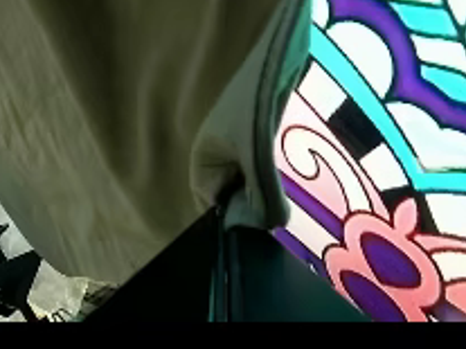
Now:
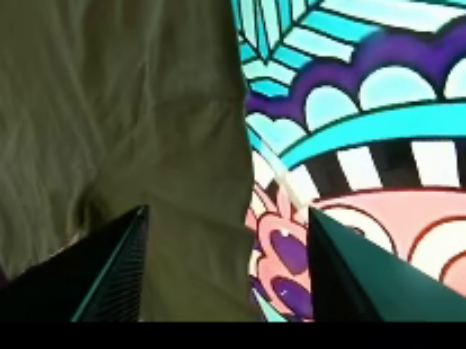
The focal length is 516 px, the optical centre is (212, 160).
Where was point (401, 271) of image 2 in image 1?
on the gripper
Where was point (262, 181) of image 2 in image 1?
[386, 183]
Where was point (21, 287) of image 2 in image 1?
on the gripper
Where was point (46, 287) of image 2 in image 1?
on the gripper
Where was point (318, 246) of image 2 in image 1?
on the gripper
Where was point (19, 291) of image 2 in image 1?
on the gripper
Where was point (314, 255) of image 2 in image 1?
on the gripper
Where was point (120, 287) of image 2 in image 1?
on the gripper
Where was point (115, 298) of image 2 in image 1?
on the gripper
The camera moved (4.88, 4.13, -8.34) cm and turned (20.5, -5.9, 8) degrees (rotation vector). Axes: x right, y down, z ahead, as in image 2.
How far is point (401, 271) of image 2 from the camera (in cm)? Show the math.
Same point in image 1: it moves with the camera, so can't triangulate
Depth by eye: about 11.8 cm
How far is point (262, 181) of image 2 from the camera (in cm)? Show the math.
Same point in image 1: (386, 183)
Lens distortion: small
Without the rotation = (386, 183) rotated by (-20.5, 5.9, -8) degrees = (480, 352)
Parallax in x = 480 - 262 = 218 px
Pixels from centre = 480 - 212 = 268 px
Depth = (focal length * move right - pixels from centre * move ahead) / parallax = (516 * 4.88 - 268 * (-8.34)) / 218 = (2518.08 - (-2235.12)) / 218 = 4753.2 / 218 = 21.8 cm
